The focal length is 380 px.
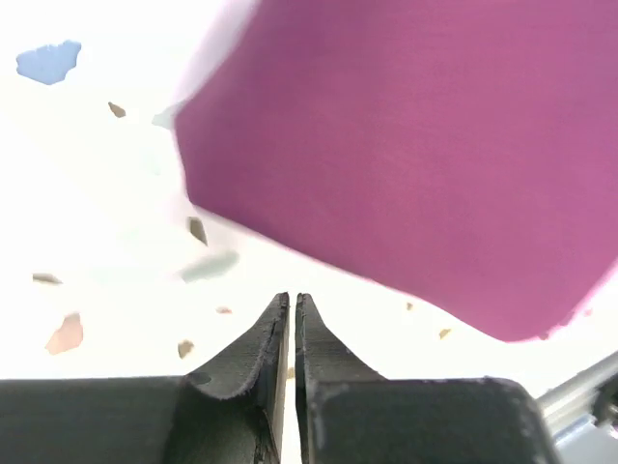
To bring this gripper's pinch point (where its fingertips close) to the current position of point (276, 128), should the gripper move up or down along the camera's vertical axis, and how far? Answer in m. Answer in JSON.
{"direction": "up", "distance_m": 0.067}

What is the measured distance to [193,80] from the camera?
141 millimetres

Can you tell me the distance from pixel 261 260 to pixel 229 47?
0.093 m

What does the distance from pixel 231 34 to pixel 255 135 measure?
3.8cm

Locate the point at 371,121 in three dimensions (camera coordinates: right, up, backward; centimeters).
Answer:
(2.3, 4.7, -15.7)

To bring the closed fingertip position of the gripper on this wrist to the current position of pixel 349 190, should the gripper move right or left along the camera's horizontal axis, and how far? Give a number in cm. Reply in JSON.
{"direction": "right", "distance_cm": 2.3}

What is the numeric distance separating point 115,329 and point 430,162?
0.158m

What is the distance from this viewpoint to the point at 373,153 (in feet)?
0.525

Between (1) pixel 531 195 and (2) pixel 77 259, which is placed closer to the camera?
(2) pixel 77 259

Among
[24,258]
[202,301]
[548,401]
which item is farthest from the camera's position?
[548,401]

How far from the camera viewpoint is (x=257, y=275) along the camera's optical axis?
0.609 feet

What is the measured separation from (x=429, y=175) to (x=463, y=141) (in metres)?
0.022

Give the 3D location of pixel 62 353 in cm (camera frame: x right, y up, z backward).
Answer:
(-10.8, -5.0, -15.9)

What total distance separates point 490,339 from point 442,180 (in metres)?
0.190

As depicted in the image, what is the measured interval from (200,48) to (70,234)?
0.281 ft

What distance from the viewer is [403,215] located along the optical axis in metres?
0.170

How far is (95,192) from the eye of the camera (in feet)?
0.462

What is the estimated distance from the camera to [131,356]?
173 mm

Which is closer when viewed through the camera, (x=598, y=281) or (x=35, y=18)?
(x=35, y=18)

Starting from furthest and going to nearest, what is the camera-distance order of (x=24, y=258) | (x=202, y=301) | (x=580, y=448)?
1. (x=580, y=448)
2. (x=202, y=301)
3. (x=24, y=258)

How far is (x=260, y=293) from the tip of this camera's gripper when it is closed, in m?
0.046

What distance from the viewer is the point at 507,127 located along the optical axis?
0.174m

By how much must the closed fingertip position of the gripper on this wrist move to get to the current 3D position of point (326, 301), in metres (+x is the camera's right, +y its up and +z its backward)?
(0.015, -0.012, -0.063)

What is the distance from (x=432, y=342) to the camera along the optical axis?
270 mm

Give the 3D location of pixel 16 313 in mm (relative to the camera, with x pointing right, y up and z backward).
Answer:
(-116, -31, -145)

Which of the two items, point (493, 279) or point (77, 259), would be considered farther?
point (493, 279)

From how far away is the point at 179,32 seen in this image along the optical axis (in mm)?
133
